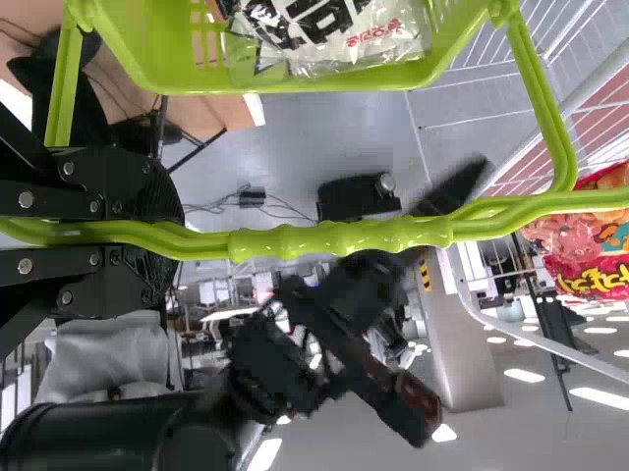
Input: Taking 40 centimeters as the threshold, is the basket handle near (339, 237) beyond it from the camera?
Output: No.
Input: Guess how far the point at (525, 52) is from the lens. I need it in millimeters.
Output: 225 millimeters.
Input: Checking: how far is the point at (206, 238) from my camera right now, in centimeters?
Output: 16.5 centimeters.
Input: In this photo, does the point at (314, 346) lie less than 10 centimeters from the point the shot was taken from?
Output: No.
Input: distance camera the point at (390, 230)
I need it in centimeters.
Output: 17.0 centimeters.
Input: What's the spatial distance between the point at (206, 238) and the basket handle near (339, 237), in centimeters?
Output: 5.7 centimeters.
